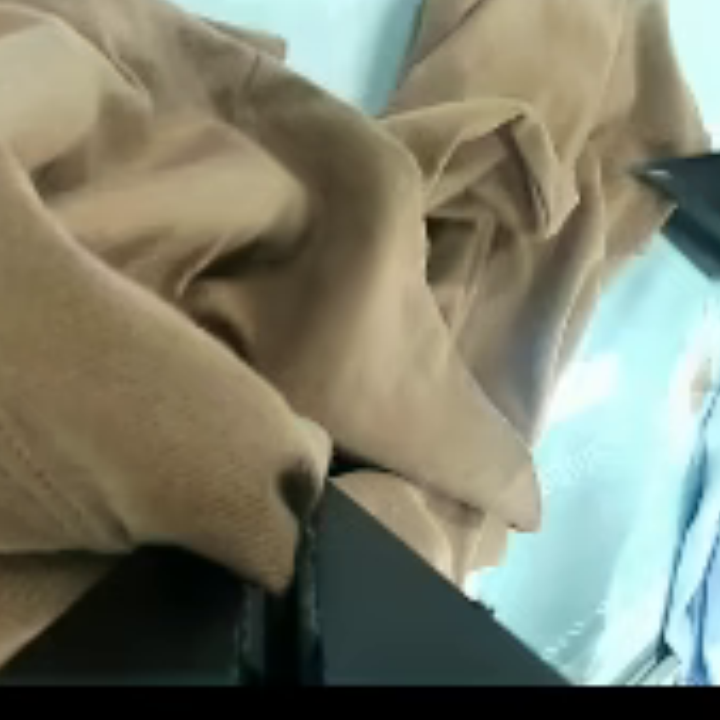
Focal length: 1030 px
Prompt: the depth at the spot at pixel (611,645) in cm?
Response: Around 60.0 cm

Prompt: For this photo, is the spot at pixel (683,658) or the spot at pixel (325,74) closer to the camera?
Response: The spot at pixel (325,74)

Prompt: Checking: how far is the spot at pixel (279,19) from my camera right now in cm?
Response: Around 28.6 cm

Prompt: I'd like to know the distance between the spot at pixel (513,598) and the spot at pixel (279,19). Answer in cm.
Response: Around 30.1 cm

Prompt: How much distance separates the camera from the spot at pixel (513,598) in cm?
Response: Around 48.3 cm

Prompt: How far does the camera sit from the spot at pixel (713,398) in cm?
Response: Around 66.6 cm

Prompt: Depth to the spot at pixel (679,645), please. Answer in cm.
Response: Around 68.9 cm

